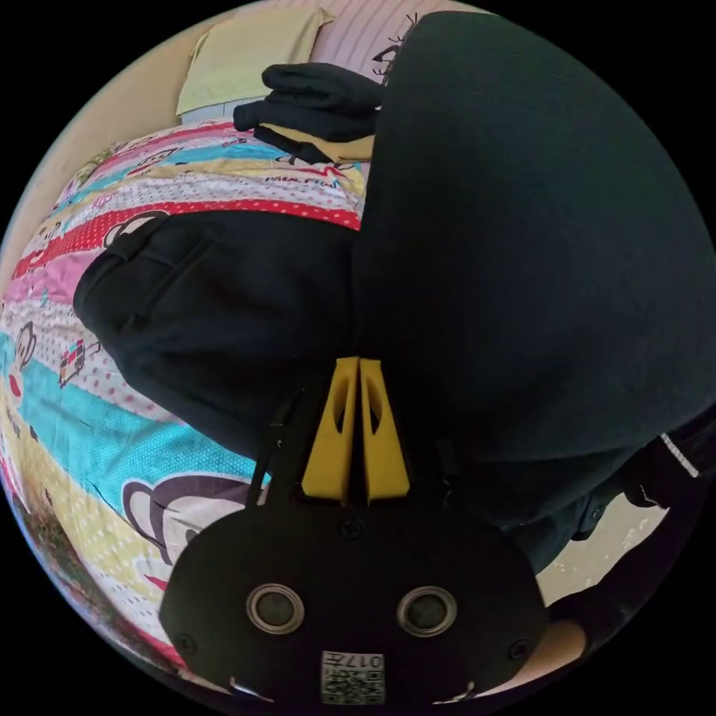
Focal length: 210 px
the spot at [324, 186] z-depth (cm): 30
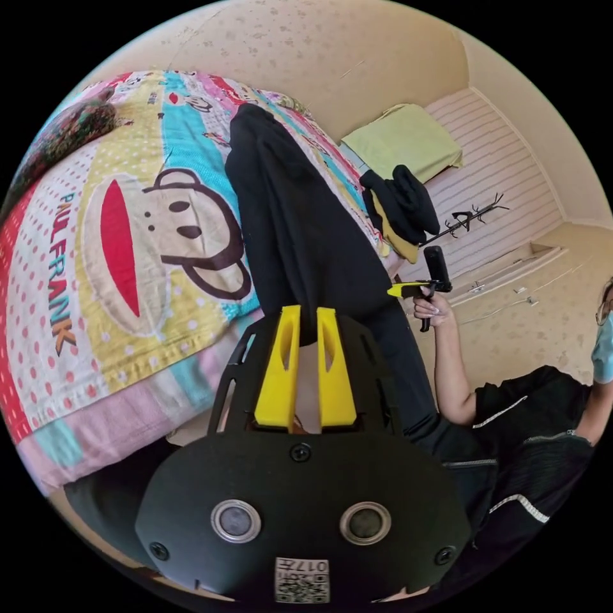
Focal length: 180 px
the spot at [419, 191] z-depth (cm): 53
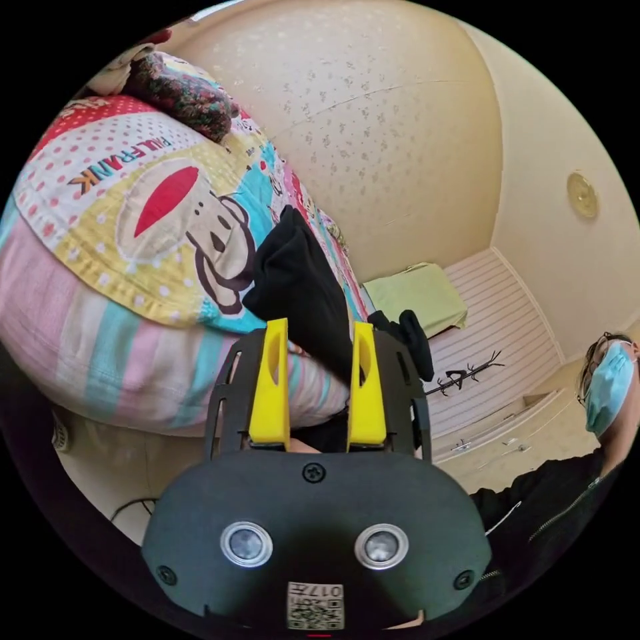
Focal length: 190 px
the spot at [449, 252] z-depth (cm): 225
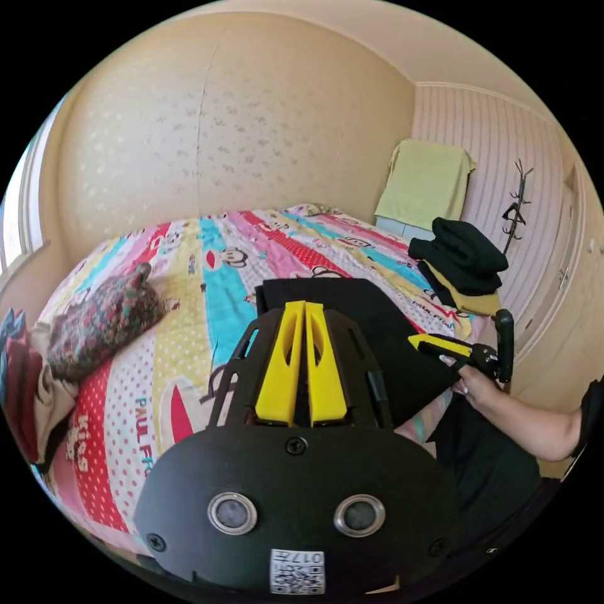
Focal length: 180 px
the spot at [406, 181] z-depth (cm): 159
